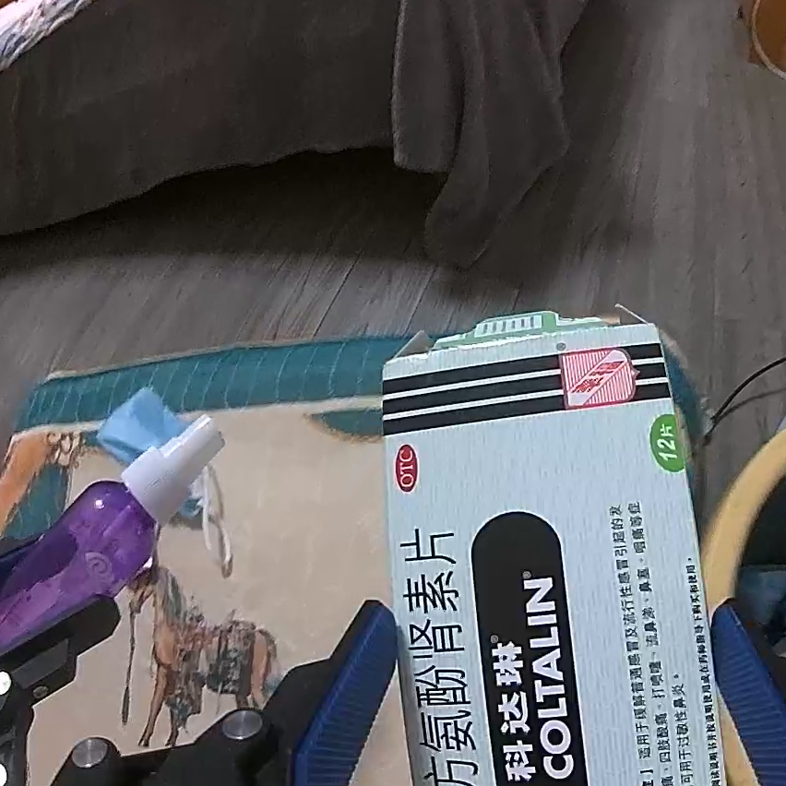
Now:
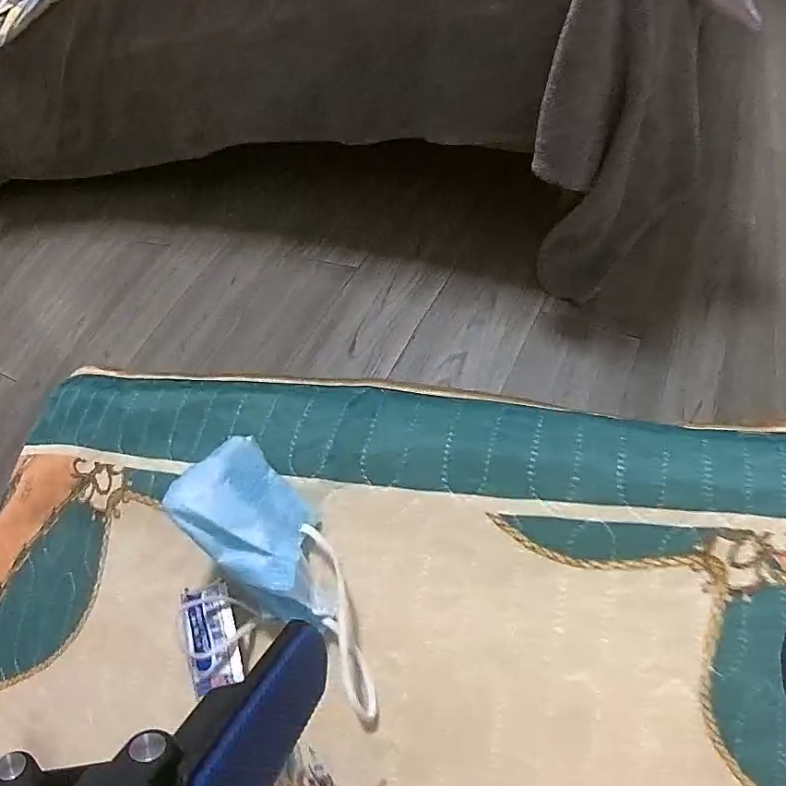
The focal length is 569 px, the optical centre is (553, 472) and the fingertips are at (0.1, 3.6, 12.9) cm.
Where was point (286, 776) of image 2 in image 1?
[175, 617]
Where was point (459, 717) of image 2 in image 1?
[284, 558]
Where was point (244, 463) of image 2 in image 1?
[147, 405]
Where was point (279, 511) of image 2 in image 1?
[169, 434]
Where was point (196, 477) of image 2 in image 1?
[115, 417]
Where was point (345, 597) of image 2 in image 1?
[215, 488]
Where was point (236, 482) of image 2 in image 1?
[141, 417]
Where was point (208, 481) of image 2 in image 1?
[122, 418]
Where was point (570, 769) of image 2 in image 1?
[358, 587]
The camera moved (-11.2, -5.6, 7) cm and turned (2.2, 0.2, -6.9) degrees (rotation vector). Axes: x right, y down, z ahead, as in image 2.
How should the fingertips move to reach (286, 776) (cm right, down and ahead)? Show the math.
Match in image 1: (175, 617)
Lens distortion: too large to triangulate
Depth ≈ 18.4 cm
Right of the camera ≈ -10.6 cm
Down from the camera ≈ 12.1 cm
Offset = (right, down, depth) - fingertips = (-10.6, 12.1, 18.4) - (0.1, 3.6, 12.9) = (-10.7, 8.5, 5.5) cm
Between the fingers? no
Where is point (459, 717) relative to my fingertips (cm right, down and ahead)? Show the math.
Match in image 1: (284, 558)
Lens distortion: too large to triangulate
Depth ≈ 20.1 cm
Right of the camera ≈ -3.6 cm
Down from the camera ≈ 9.4 cm
Offset = (right, down, depth) - fingertips = (-3.6, 9.4, 20.1) - (0.1, 3.6, 12.9) = (-3.7, 5.8, 7.2) cm
Between the fingers? no
